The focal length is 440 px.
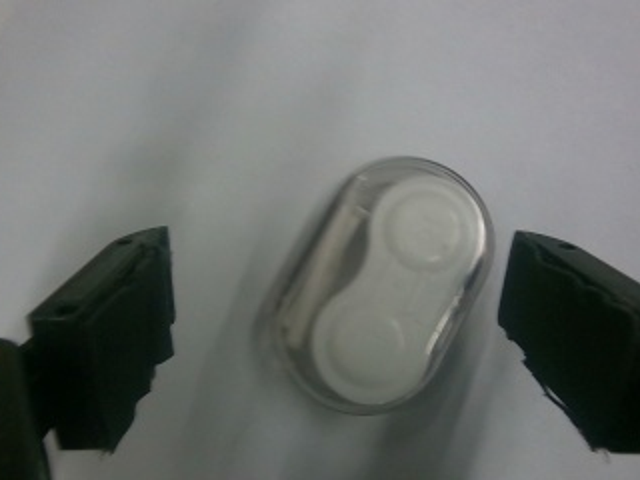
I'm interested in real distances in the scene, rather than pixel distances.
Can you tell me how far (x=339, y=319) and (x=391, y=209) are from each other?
0.029m

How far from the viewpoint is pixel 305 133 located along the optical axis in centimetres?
13.0

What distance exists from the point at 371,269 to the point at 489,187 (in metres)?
0.048

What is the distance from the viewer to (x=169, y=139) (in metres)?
0.131

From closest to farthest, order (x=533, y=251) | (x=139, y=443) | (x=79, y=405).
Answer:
(x=79, y=405) → (x=533, y=251) → (x=139, y=443)

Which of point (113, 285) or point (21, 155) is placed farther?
point (21, 155)

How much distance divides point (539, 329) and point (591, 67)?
9.2 cm

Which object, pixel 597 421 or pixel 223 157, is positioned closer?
pixel 597 421

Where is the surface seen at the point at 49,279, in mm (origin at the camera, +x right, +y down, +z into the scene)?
(-80, 12, 124)

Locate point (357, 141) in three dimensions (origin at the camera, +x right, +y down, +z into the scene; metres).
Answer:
(0.011, -0.029, 0.129)

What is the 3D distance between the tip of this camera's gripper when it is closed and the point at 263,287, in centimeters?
2.2

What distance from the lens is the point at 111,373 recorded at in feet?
0.224

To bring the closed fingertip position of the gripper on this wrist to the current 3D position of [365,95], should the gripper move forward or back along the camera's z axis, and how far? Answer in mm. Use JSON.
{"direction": "forward", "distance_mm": 18}

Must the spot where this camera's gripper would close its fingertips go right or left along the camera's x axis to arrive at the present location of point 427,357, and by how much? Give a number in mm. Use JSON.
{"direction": "right", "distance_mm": 21}

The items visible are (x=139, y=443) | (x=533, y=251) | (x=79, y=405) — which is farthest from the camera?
(x=139, y=443)

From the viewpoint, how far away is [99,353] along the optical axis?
65 millimetres

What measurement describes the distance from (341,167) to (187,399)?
0.258 feet

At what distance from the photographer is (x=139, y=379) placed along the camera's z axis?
0.078 meters

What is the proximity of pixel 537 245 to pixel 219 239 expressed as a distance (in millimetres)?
81

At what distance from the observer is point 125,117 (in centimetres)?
13.3

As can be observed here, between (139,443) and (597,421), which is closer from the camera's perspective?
(597,421)

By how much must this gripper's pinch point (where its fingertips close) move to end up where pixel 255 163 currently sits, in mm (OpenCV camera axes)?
(-23, -31, 15)

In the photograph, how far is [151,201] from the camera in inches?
5.03

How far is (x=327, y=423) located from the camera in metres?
0.115

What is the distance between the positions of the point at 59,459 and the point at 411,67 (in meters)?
0.143

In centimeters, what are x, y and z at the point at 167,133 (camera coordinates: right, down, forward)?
(-4.7, -3.3, 13.1)

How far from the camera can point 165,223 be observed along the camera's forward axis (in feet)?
0.415
